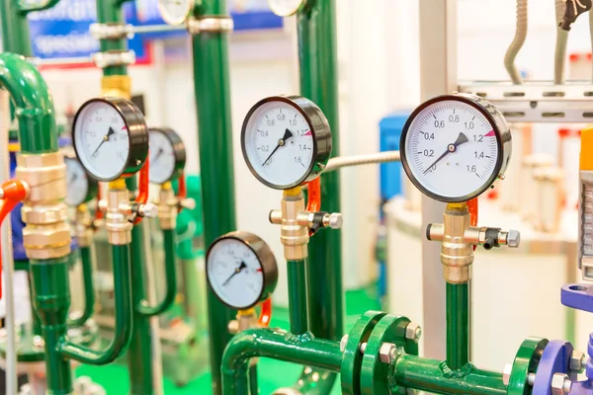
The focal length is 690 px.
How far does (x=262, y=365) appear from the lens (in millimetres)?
2797

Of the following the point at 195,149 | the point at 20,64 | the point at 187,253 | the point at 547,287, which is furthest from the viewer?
the point at 195,149

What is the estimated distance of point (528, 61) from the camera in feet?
9.71

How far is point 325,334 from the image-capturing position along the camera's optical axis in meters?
1.34

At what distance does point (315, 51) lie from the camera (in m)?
1.27

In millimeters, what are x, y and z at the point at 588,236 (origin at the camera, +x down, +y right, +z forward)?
(46, 345, 814)

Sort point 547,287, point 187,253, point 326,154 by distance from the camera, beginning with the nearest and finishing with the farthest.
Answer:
point 326,154, point 547,287, point 187,253

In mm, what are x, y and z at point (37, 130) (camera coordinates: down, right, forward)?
(-118, -460, 1224)

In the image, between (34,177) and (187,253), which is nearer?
(34,177)

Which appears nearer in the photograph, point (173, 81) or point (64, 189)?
point (64, 189)

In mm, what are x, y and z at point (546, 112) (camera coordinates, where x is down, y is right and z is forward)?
(-127, 371, 1025)

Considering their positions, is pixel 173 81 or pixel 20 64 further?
pixel 173 81

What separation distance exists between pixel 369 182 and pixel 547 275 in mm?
1909

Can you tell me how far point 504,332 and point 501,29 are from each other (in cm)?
163

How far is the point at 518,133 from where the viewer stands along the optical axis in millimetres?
2148

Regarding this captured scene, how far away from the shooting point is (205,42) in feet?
4.33

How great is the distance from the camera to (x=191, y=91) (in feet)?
11.7

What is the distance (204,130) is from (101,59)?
1.15 ft

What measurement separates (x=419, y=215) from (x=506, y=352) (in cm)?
47

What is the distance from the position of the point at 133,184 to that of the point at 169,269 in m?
0.22

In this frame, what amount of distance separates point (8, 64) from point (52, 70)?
2.01m

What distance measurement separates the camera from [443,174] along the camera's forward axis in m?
0.91

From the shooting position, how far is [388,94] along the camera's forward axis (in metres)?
3.56
